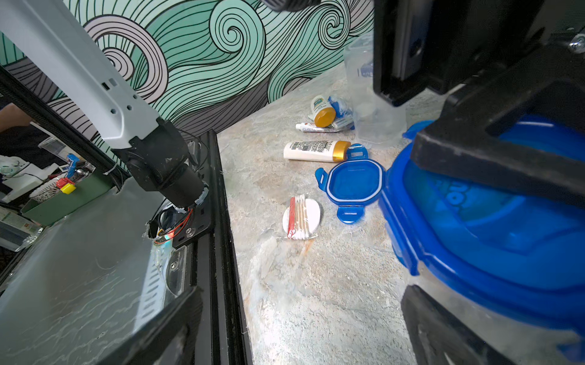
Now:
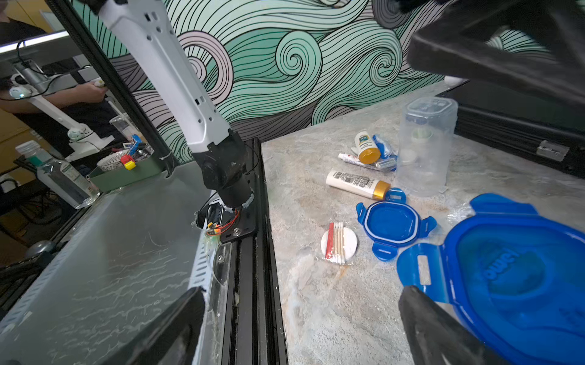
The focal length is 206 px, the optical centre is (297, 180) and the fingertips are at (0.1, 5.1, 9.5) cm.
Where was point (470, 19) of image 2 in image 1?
out of view
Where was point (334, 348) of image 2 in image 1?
[303, 334]
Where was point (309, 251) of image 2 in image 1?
[271, 234]
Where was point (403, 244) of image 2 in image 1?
[369, 201]
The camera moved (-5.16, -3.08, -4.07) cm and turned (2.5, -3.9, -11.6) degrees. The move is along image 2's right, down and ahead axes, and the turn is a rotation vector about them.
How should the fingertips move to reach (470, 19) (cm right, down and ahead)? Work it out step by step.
In image 1: out of view, so can't triangulate
Estimated depth ≈ 10.1 cm
Right of the camera ≈ 8.5 cm
Down from the camera ≈ -7.4 cm
From the fingertips = (right, down, depth) − fingertips = (8.5, -7.4, 10.1) − (0.1, 5.1, 9.5) = (8.4, -12.5, 0.6) cm
If I closed now, would that point be between the fingertips? no
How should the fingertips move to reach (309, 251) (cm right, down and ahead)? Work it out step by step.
In image 1: (271, 234)
Lens distortion: small
Corrected for the turn = (271, 234) rotated by (-2.5, 3.9, 11.6) degrees = (274, 238)
Shift in x = 274 − 309 = -35 px
Pixels from centre = 274 − 297 = -23 px
Depth = (focal length × move right − pixels from centre × move ahead) / shift = (206 × (-5.16) − (-23) × (-4.07)) / (-35) = (-1062.96 − 93.61) / (-35) = -1156.57 / (-35) = 33.0 cm
Right of the camera ≈ 1.8 cm
Down from the camera ≈ 10.7 cm
From the fingertips = (right, down, depth) − fingertips = (1.8, 10.7, 33.0) − (0.1, 5.1, 9.5) = (1.7, 5.6, 23.5) cm
If I closed now, would that point be between the fingertips? no
